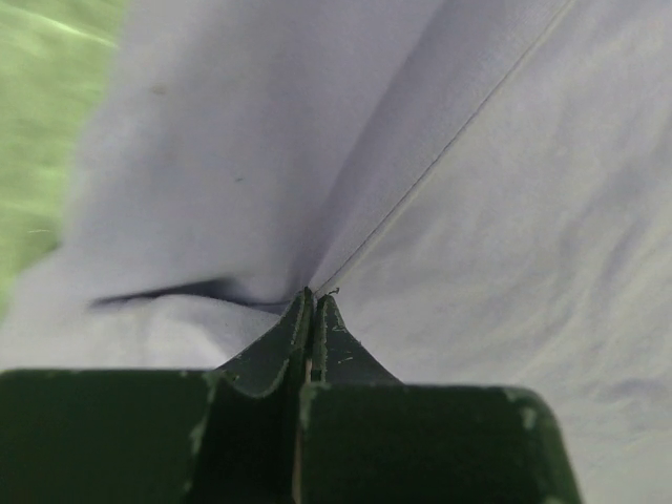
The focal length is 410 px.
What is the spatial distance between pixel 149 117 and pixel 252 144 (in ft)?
0.121

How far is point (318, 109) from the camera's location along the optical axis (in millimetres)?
148

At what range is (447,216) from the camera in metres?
0.170

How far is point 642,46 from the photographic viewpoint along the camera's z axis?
0.482ft

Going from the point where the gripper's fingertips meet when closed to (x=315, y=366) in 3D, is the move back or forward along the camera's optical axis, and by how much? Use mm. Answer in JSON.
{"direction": "back", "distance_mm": 65}

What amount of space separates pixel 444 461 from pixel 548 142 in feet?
0.530

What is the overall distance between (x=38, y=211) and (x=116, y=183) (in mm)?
33

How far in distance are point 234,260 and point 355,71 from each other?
89mm

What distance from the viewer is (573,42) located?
14.5cm

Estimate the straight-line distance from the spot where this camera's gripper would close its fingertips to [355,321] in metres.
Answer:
0.045

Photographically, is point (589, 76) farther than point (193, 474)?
Yes

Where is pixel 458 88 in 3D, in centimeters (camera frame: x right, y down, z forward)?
(4.5, -6.0, 14.7)

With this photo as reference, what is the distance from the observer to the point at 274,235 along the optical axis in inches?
6.68

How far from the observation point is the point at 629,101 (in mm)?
155

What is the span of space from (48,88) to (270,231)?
0.091 meters

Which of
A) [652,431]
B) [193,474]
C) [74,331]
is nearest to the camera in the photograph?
[193,474]

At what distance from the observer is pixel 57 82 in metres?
0.138

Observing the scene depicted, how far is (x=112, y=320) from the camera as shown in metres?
0.182

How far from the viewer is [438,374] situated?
0.683ft

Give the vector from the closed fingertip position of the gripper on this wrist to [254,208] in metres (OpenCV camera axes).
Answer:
(-0.026, -0.036, 0.015)

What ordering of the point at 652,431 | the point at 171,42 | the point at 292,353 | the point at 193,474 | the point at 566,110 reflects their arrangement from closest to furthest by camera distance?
the point at 193,474
the point at 292,353
the point at 171,42
the point at 566,110
the point at 652,431

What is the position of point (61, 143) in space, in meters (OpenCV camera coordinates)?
(-0.099, -0.040, 0.147)

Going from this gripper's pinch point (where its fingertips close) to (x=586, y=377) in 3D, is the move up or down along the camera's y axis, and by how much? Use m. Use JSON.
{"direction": "down", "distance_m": 0.048}

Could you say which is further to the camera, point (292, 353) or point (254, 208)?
point (254, 208)

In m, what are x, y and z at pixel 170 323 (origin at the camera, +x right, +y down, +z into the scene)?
(-0.072, 0.031, 0.180)

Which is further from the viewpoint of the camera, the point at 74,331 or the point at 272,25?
the point at 74,331

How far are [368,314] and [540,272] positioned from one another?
81 mm
